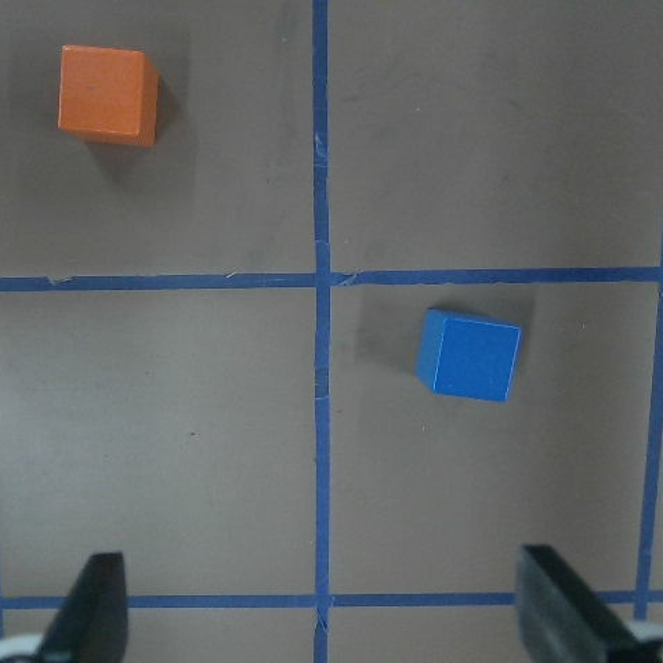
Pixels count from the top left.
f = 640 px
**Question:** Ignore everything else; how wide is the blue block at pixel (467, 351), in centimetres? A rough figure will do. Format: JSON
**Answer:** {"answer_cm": 6}

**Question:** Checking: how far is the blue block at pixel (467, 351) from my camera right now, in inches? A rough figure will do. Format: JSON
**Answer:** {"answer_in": 16}

